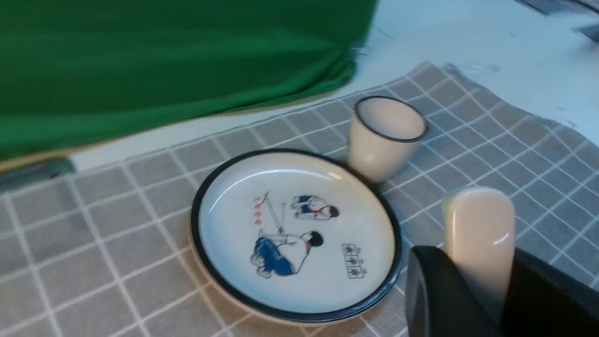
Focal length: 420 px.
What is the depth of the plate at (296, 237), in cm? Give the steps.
Physical size: about 18.8 cm
Edges: (190, 231), (401, 241)
Apparent size = sqrt((401 - 190)^2 + (241 - 231)^2) = 211 px
Depth = focal length * physical size / apparent size = 420 * 18.8 / 211 = 37.4 cm
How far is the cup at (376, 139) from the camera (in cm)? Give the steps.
Physical size: about 9.1 cm
Edges: (354, 169), (404, 102)
Apparent size = sqrt((404 - 354)^2 + (169 - 102)^2) = 84 px
Depth = focal length * physical size / apparent size = 420 * 9.1 / 84 = 45.5 cm
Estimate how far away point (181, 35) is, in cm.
41.2
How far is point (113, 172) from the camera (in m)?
0.401
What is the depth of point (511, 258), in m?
0.107
